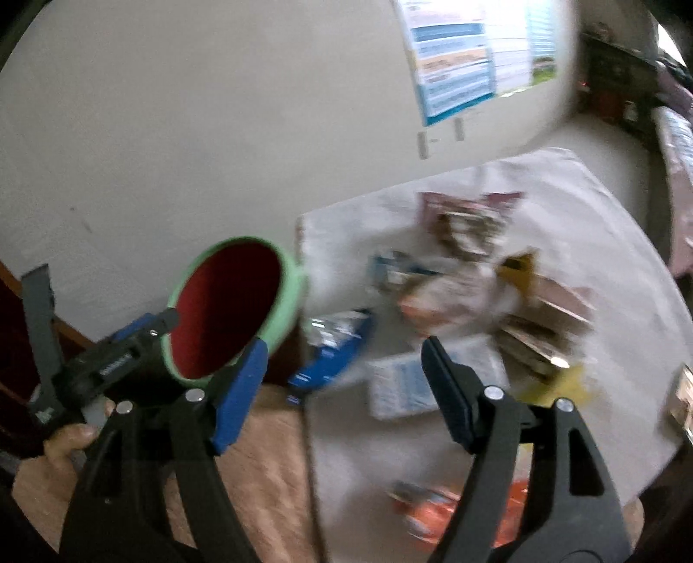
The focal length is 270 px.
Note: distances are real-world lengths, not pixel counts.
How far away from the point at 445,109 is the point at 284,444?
814 millimetres

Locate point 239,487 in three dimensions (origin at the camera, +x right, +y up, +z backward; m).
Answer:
(-0.089, -0.183, -0.157)

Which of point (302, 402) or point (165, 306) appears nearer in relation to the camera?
point (302, 402)

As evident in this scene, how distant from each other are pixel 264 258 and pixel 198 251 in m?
0.221

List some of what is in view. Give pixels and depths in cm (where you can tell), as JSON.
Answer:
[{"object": "white packet", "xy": [403, 381], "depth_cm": 20.0}, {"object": "orange wrapper", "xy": [438, 511]}, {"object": "phone", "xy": [684, 399]}, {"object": "blue wrapper", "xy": [334, 355], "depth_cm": 23.7}, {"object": "white table cloth", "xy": [607, 217]}]

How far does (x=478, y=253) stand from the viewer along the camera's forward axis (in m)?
0.233

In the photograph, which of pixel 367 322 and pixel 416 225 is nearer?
pixel 367 322

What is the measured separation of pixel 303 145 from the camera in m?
0.487

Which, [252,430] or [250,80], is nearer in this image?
[252,430]

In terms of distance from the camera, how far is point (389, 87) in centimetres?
49.4

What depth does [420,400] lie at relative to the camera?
18.6 centimetres

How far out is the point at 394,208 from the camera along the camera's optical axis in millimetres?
373

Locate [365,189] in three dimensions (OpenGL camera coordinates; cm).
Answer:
(5.2, 20.6, -64.0)

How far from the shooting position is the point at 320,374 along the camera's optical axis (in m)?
0.222

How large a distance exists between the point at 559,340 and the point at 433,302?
128 mm

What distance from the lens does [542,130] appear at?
0.970 metres

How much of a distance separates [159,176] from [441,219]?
0.448 meters

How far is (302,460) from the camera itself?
0.201 meters
